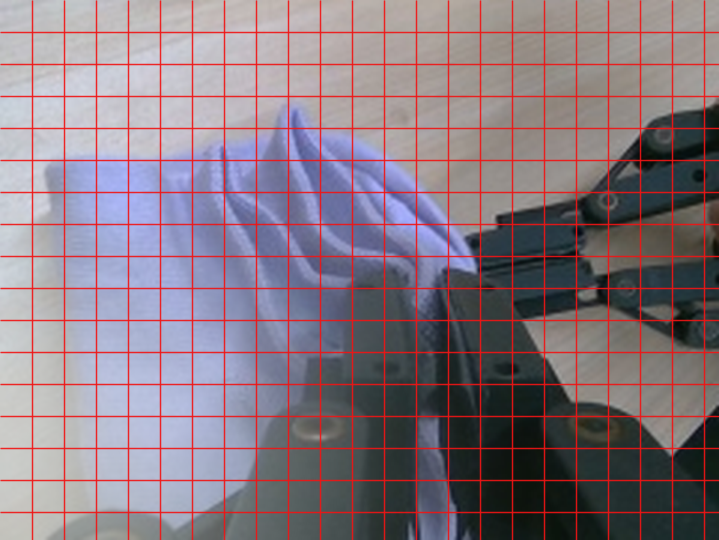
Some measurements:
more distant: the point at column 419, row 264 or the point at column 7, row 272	the point at column 7, row 272
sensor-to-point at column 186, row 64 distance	17 centimetres
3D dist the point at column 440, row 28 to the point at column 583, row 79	7 centimetres
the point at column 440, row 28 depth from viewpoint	21 centimetres
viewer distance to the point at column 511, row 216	14 centimetres
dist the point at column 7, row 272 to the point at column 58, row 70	5 centimetres
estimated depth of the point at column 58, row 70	15 centimetres
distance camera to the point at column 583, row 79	24 centimetres
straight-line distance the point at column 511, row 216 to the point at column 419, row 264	4 centimetres
